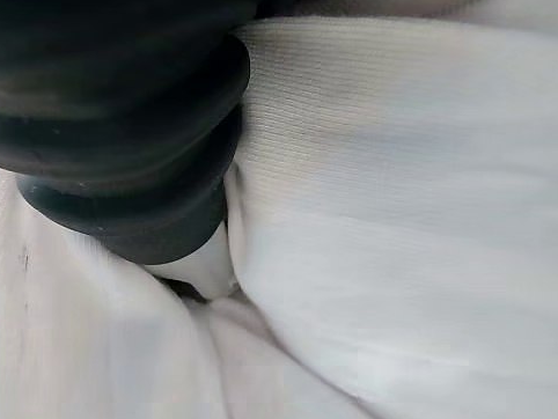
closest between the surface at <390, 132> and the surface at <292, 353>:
The surface at <390, 132>.
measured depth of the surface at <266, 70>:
6.3 centimetres.
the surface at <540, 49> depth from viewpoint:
6.5 centimetres.
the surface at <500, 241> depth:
7.4 centimetres.
